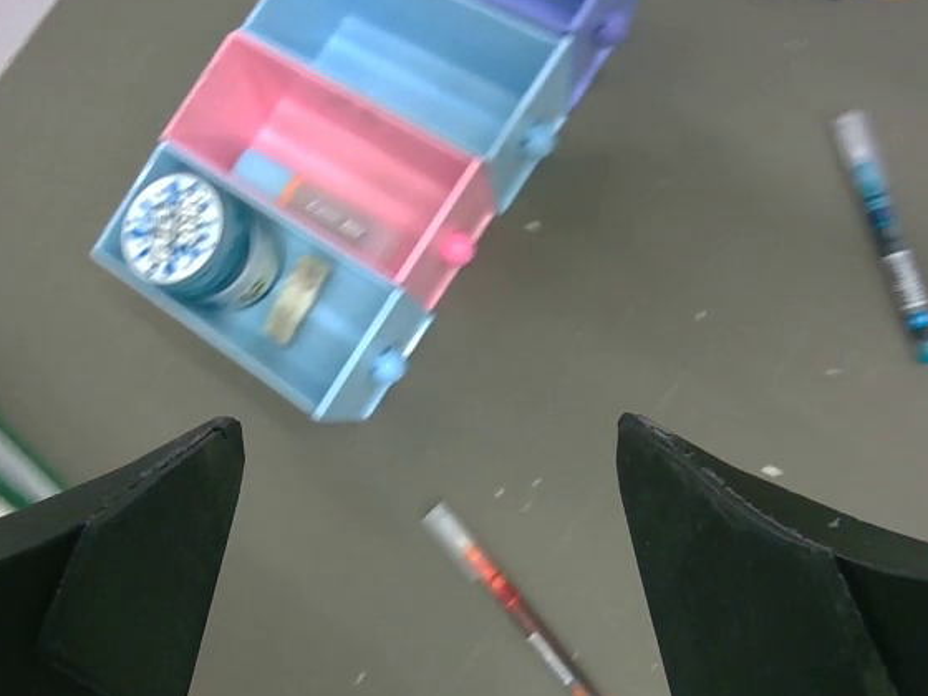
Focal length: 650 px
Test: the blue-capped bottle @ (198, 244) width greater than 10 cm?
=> No.
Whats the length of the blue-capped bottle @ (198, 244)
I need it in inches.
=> 3.5 in.
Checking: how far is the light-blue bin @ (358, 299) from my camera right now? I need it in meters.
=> 0.392 m.
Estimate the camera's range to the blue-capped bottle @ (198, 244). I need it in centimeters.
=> 34.0 cm.
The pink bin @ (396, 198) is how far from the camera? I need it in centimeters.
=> 39.8 cm.
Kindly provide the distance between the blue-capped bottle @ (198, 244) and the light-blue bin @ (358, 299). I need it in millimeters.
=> 98 mm.
